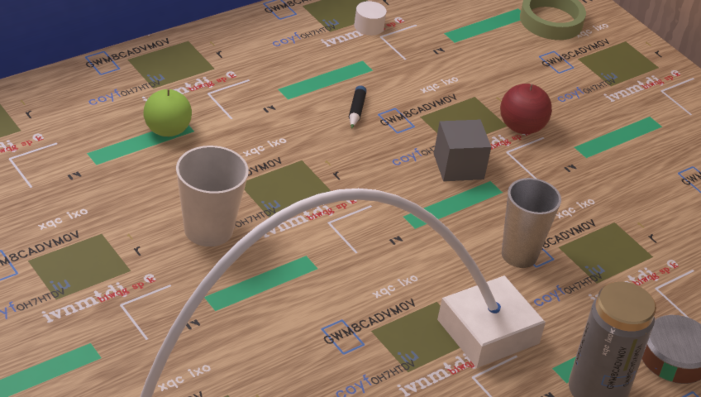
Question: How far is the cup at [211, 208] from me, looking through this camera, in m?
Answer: 1.77 metres

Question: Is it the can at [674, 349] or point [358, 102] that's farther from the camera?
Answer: point [358, 102]

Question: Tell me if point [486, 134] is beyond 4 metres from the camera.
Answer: no

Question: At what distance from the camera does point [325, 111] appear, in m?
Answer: 2.05 metres

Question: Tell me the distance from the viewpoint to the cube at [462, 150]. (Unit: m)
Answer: 1.93 metres

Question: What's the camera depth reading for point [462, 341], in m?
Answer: 1.73 metres

